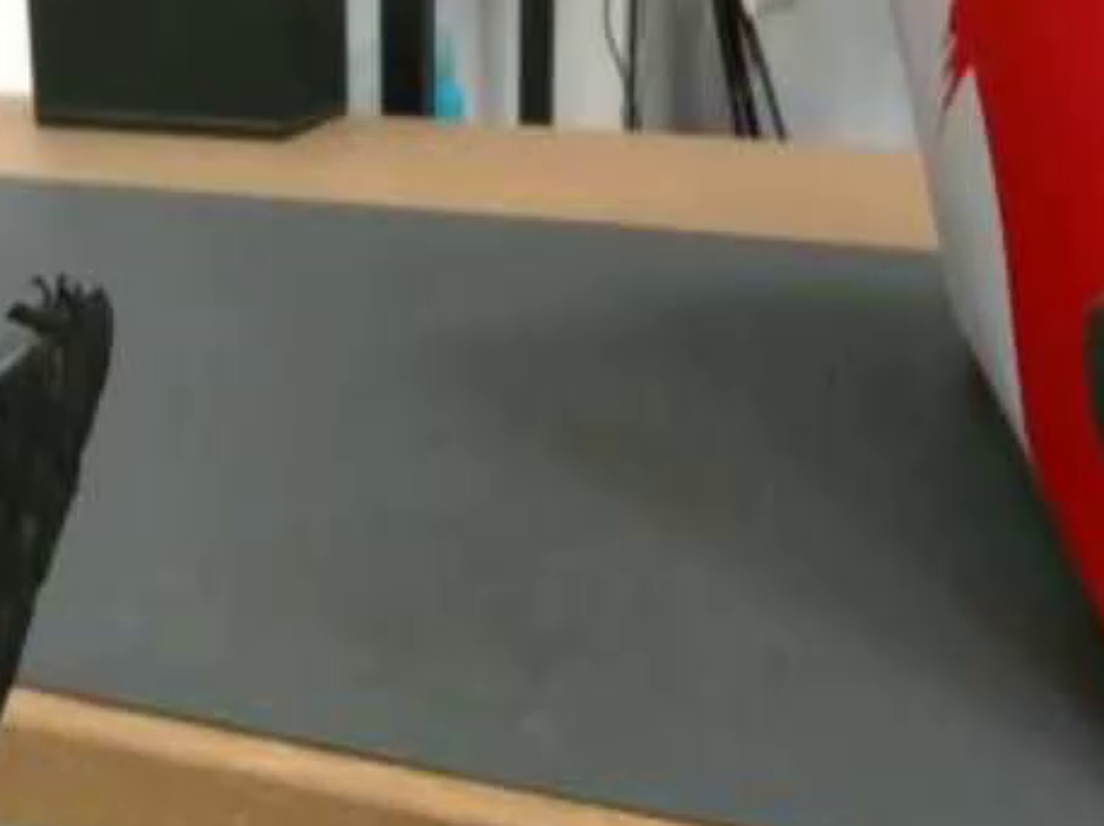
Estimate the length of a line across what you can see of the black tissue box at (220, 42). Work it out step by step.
Physical size ≈ 22.7 cm
Opposite edges: (29, 47), (344, 40)
Size in pixels = √((344 − 29)² + (47 − 40)²) = 315 px
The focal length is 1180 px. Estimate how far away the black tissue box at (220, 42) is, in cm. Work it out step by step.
Distance = focal length × physical size ÷ size in pixels = 1180 × 22.7 ÷ 315 = 85.0 cm
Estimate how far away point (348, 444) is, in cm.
39.1
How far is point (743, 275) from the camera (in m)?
0.550
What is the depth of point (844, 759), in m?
0.264
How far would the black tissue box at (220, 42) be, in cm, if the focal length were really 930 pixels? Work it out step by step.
Distance = focal length × physical size ÷ size in pixels = 930 × 22.7 ÷ 315 = 67.0 cm
